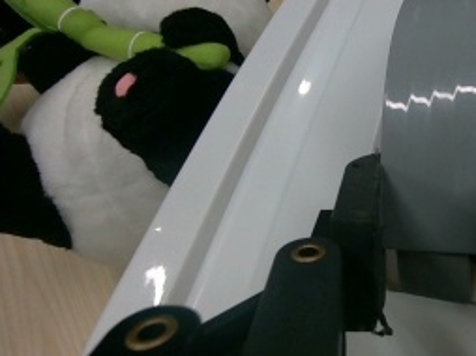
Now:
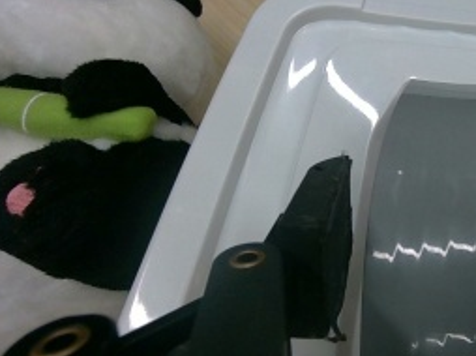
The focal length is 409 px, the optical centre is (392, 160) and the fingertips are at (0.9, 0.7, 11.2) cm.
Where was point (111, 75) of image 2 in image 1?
[197, 18]
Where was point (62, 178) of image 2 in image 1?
[156, 68]
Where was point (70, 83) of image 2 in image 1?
[165, 23]
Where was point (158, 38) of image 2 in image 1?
[234, 5]
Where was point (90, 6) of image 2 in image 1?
out of view
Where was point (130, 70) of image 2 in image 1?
[211, 17]
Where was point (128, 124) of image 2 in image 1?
[207, 54]
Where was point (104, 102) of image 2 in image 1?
[191, 36]
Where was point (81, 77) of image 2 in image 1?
[174, 18]
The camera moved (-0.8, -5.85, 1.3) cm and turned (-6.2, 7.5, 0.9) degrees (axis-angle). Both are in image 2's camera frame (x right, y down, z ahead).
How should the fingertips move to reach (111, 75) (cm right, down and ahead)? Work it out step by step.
Same point in image 1: (197, 18)
Lens distortion: small
Corrected for the turn = (197, 18) rotated by (6.2, -7.5, -0.9) degrees = (112, -44)
Shift in y = -44 − 75 = -119 px
Pixels from centre = -44 − 160 = -204 px
Depth = (focal length × move down − pixels from centre × move ahead) ÷ shift = (409 × (-5.85) − (-204) × 1.3) ÷ (-119) = (-2392.65 − (-265.2)) ÷ (-119) = -2127.45 ÷ (-119) = 17.9 cm
Right of the camera ≈ -12.5 cm
Down from the camera ≈ -3.7 cm
Offset = (right, down, depth) − fingertips = (-12.5, -3.7, 17.9) − (0.9, 0.7, 11.2) = (-13.4, -4.4, 6.7) cm
Between the fingers? no
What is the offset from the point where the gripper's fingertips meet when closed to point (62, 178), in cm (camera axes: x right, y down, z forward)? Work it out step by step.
Same point in image 1: (156, 68)
Lens distortion: small
Corrected for the turn = (156, 68) rotated by (6.2, -7.5, -0.9) degrees = (67, 14)
Shift in y = 14 − 178 = -164 px
Pixels from centre = 14 − 160 = -146 px
Depth = (focal length × move down − pixels from centre × move ahead) ÷ shift = (409 × (-5.85) − (-146) × 1.3) ÷ (-164) = (-2392.65 − (-189.8)) ÷ (-164) = -2202.85 ÷ (-164) = 13.4 cm
Right of the camera = (x − centre x) × depth ÷ focal length = (62 − 392) × 13.4 ÷ 409 = -10.8 cm
Down from the camera = (y − centre y) × depth ÷ focal length = (178 − 160) × 13.4 ÷ 409 = 0.6 cm
Offset = (right, down, depth) − fingertips = (-10.8, 0.6, 13.4) − (0.9, 0.7, 11.2) = (-11.7, -0.1, 2.2) cm
Between the fingers? no
